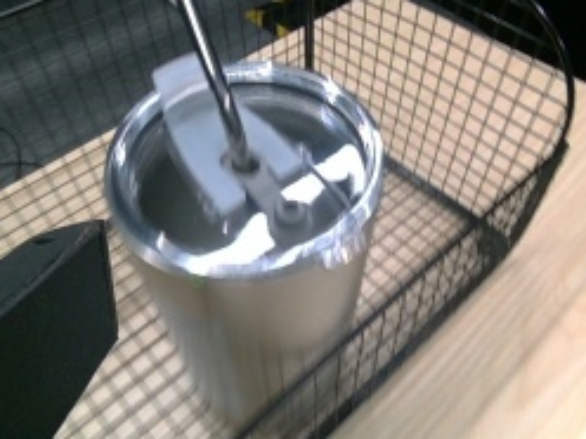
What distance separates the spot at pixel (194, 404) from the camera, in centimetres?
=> 28.8 centimetres
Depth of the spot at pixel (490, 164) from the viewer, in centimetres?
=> 39.1 centimetres
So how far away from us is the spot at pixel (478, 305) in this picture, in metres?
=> 0.318 metres
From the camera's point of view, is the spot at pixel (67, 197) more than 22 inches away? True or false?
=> False
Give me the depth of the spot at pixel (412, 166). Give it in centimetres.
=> 39.3 centimetres
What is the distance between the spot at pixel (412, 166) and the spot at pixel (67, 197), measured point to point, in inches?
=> 10.3 inches
